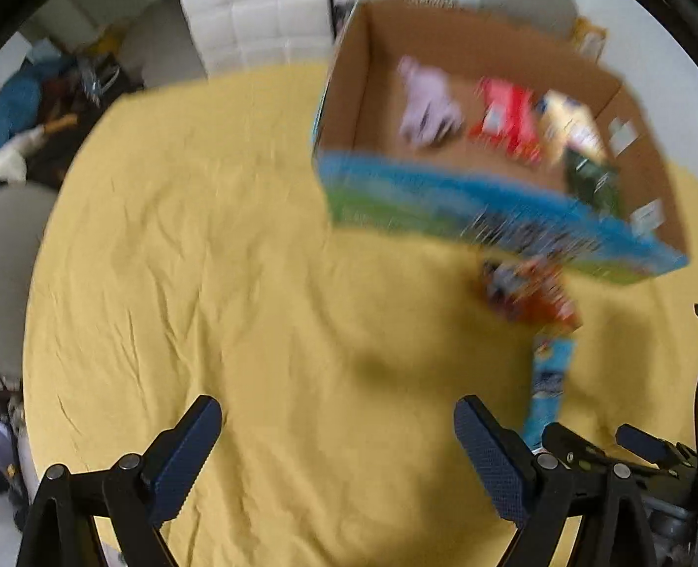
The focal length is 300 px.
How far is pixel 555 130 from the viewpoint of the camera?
23.2cm

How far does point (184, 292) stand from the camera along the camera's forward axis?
10.03 inches

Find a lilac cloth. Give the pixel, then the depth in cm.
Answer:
(425, 107), 22.8 cm

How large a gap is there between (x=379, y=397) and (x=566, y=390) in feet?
0.580

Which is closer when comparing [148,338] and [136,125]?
[148,338]

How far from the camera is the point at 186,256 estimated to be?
0.860ft

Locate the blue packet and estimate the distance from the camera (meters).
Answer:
[548, 382], 0.203 meters

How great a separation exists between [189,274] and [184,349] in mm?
71

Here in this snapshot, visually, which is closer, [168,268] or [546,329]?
[546,329]

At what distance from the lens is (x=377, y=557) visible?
0.622 feet

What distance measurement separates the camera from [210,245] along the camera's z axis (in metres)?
0.263

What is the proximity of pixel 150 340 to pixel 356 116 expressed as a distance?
0.300 meters

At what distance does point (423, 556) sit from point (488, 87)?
0.488m

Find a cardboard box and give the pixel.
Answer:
(487,207)

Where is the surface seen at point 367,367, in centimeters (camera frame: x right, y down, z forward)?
(1.5, 6.6, 23.0)

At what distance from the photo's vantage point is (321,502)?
0.206m

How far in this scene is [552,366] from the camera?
20.6 centimetres

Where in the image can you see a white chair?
(260, 20)

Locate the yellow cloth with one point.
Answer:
(216,271)

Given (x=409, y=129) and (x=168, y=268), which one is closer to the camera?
(x=409, y=129)

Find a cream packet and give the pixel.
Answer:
[570,122]

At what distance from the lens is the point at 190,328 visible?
24.7cm

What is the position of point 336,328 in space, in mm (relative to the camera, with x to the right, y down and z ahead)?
(-10, 36, 238)
